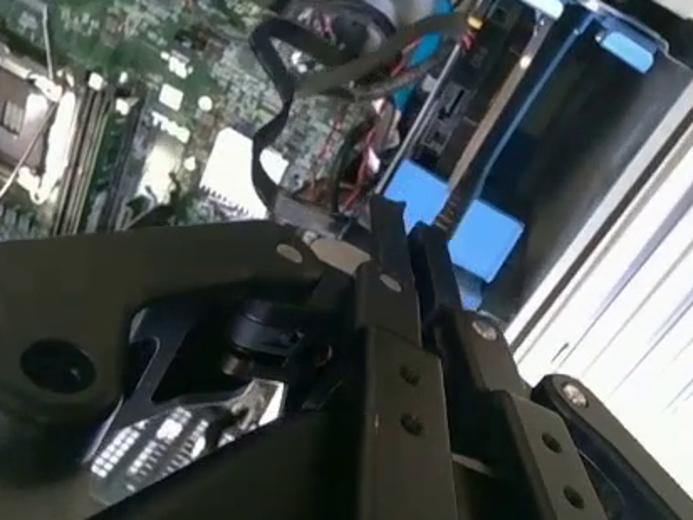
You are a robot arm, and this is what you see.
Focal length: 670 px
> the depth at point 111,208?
44.4 centimeters.
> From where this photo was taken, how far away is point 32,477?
7.0 centimeters.
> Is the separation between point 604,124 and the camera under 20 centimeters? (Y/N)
N.
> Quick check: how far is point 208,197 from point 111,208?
7.1 centimeters.
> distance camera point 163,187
43.3 centimeters.
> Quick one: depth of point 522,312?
24.1 centimeters.
